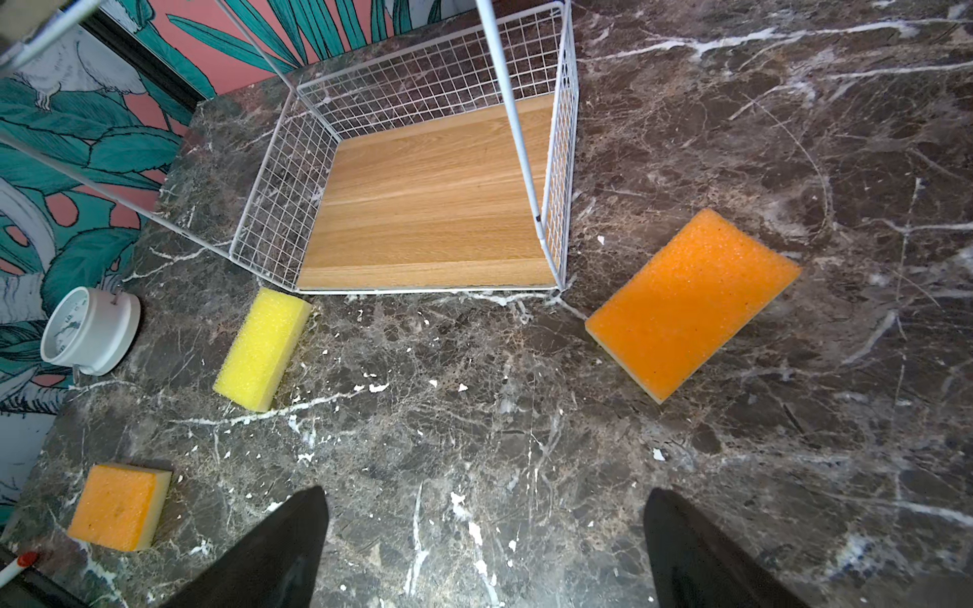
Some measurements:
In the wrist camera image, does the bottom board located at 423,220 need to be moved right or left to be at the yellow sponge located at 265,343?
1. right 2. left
2. left
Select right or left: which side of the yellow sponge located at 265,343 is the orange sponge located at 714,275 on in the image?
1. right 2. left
1. right
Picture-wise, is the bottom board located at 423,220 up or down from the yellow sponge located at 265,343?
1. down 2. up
2. up
